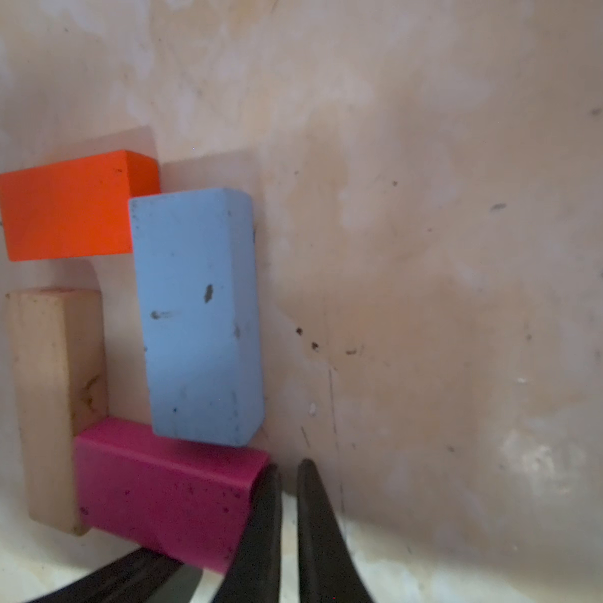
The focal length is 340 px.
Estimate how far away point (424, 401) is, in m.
0.085
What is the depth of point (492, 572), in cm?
8.6
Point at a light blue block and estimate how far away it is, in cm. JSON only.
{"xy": [193, 243], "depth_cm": 8.3}
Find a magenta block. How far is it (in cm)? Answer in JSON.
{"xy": [166, 493], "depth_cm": 9.5}
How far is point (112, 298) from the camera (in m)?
0.112
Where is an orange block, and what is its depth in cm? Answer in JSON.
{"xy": [63, 202], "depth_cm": 9.6}
